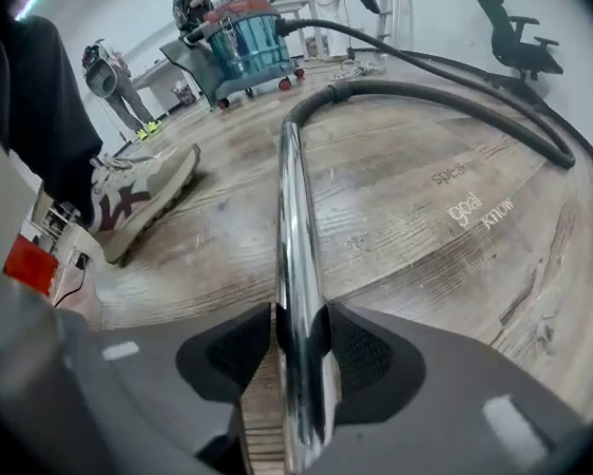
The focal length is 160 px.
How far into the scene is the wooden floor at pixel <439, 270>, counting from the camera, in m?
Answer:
0.105 m.
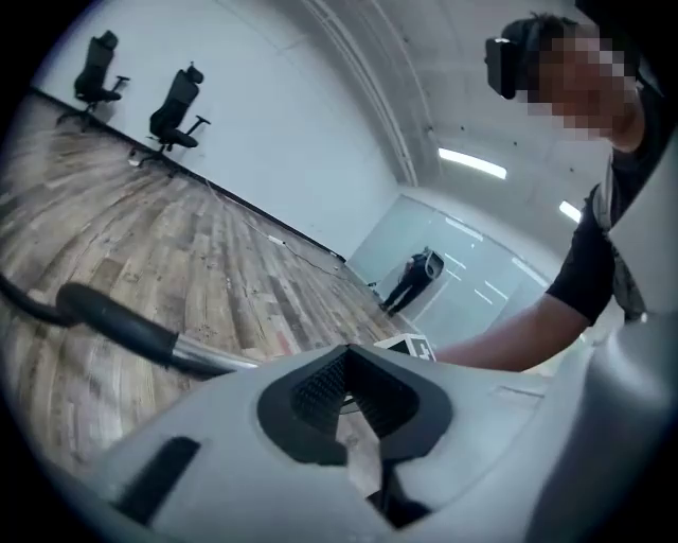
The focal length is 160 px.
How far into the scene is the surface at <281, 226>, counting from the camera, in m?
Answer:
2.797 m.
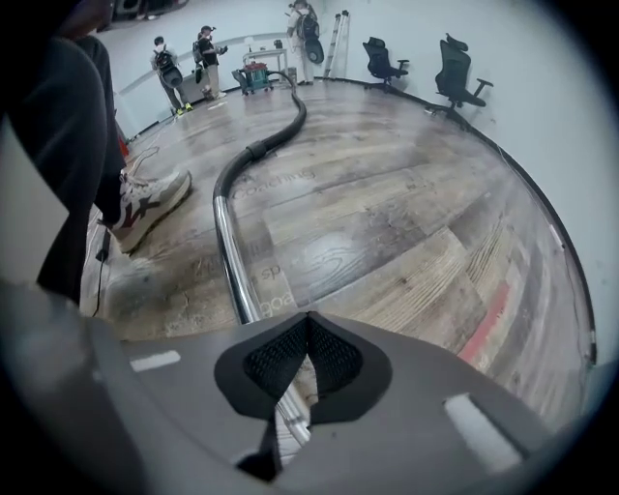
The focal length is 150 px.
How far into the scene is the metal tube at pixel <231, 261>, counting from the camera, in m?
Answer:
0.209 m.
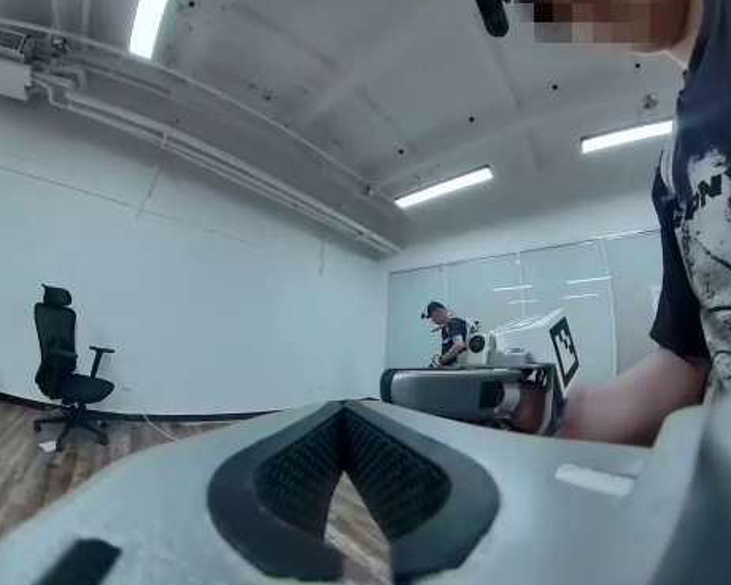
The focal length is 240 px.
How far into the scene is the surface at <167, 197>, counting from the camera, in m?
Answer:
2.012 m.
